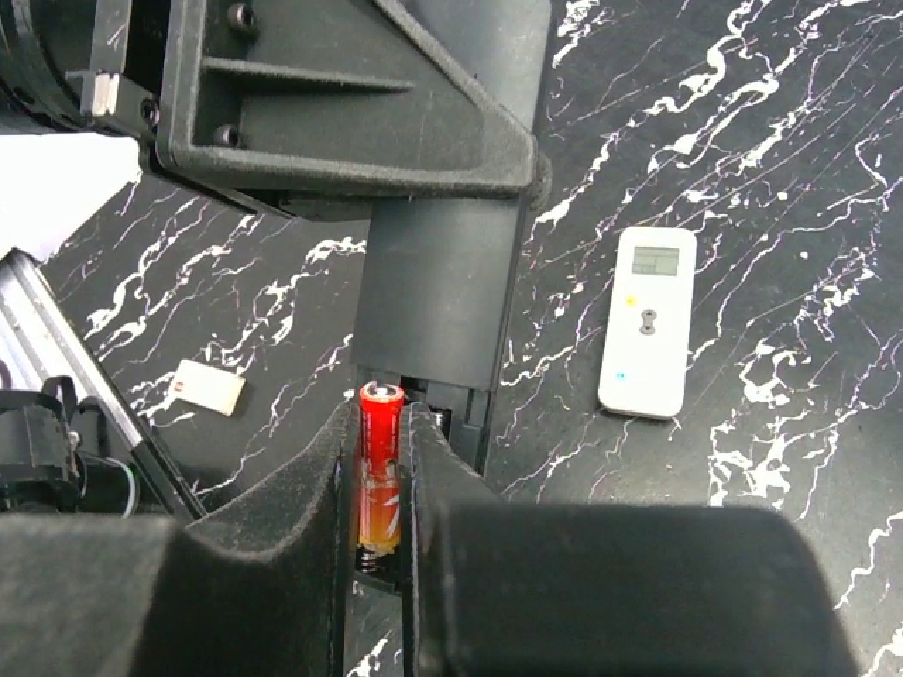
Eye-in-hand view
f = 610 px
Estimate the white remote control's real width, not how big it looks in the image. In cm, please. Answer in JSON. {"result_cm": 4.9}
